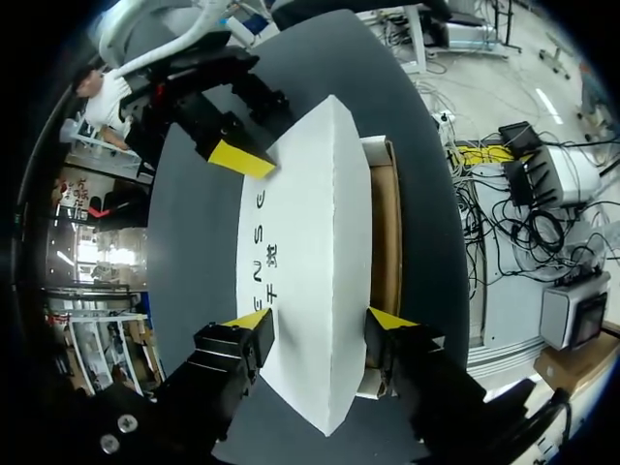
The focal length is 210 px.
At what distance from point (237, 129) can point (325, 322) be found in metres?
0.119

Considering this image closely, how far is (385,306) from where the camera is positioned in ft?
0.505

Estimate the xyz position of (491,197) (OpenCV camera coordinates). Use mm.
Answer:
(728, -180, 619)

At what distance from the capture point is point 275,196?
0.139 metres

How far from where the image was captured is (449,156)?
756mm

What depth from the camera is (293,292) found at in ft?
0.389

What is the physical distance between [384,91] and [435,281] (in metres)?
0.212

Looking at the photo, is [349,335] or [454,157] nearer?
[349,335]

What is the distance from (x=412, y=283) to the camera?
0.159 metres

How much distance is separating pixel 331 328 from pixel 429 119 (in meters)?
0.208

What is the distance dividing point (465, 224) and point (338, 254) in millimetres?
889

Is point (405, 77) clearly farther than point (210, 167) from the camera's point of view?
No

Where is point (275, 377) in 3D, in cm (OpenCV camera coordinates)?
(-3.4, 10.8, 13.1)

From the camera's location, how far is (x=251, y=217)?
165mm

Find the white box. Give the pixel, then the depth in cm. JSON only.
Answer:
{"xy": [305, 214], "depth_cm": 11.5}

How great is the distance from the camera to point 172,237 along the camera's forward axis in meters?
0.358

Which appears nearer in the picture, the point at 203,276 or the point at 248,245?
the point at 248,245

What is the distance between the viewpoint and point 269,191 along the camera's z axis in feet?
0.478
